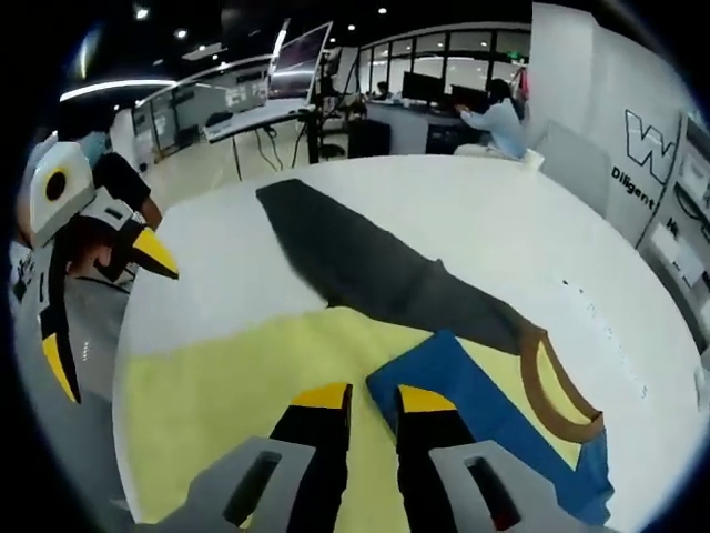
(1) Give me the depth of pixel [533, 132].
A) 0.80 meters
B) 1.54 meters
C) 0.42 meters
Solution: B
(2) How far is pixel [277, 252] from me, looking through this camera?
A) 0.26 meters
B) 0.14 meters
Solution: A
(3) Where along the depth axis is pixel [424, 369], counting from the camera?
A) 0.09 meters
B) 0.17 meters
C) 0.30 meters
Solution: B
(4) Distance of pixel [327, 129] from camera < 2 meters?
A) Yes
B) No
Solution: B
